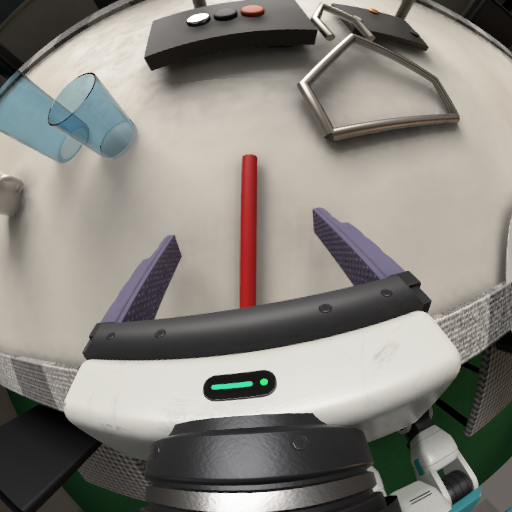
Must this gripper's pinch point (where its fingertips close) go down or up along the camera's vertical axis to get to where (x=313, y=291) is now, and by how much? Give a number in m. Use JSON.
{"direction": "down", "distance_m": 0.057}

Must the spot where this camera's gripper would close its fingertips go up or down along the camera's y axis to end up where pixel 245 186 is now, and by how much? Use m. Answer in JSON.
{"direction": "up", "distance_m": 0.046}

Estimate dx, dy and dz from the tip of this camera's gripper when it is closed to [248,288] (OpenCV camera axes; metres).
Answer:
(0.004, 0.051, 0.000)

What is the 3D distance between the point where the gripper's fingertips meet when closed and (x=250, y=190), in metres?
0.042

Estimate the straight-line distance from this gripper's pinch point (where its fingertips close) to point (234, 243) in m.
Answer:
0.023

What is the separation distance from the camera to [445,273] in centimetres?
21.5

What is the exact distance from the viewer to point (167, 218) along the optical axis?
228 mm

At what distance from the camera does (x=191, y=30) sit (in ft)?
0.645

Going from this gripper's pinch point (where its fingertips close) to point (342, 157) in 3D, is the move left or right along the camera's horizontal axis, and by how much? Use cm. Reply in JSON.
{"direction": "right", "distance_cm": 10.8}

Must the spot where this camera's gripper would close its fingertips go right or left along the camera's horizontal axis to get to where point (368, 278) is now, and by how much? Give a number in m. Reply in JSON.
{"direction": "right", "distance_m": 0.069}

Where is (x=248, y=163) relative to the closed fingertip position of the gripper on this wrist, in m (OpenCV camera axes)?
(0.003, -0.070, 0.006)

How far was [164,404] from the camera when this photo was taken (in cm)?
4.7

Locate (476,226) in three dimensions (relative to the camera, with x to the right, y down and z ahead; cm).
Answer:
(31.9, -4.3, 21.6)

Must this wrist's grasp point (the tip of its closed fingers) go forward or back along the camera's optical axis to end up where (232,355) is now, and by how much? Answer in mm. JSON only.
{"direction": "back", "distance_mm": 145}

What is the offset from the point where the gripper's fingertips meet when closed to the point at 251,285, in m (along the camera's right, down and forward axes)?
(0.006, 0.049, 0.001)

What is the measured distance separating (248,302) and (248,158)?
0.140 m

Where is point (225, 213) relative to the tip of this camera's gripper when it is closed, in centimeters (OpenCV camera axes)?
(-2.1, -2.2, 2.0)

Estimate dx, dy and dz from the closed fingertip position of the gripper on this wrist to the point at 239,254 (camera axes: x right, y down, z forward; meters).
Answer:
(-0.006, 0.020, 0.017)
